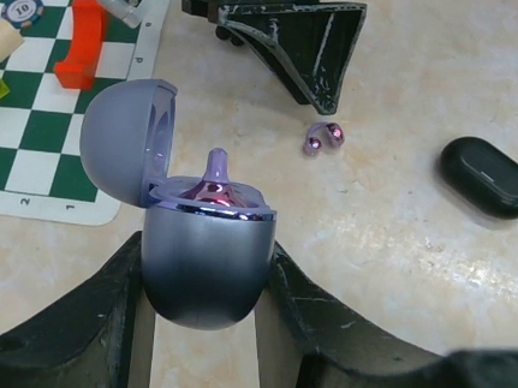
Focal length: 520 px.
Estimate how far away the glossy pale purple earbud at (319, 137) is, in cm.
37.3
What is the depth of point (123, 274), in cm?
10.8
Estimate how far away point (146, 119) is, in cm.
9.9
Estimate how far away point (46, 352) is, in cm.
6.9
